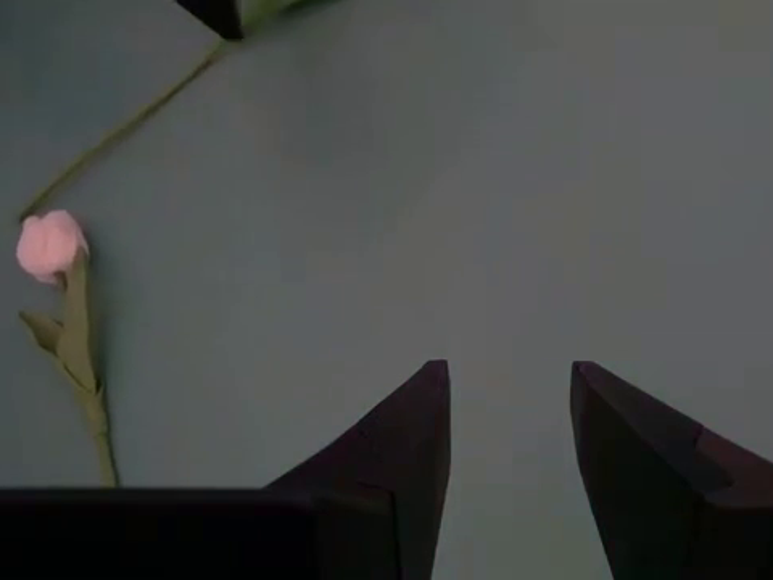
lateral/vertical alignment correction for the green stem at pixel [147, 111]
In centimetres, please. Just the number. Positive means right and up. [-22.2, 4.7]
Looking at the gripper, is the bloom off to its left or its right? left
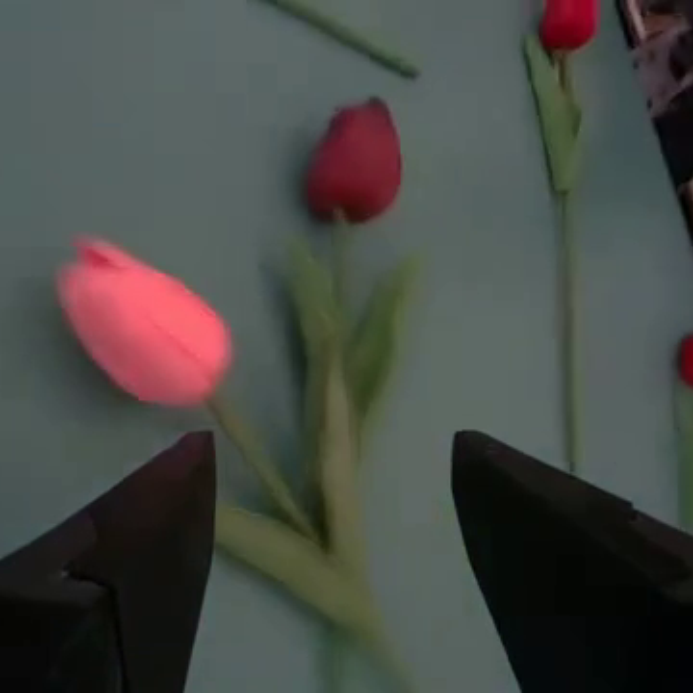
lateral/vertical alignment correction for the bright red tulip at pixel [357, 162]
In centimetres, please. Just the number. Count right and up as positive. [1.5, 4.4]
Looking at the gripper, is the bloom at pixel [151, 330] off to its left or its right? left
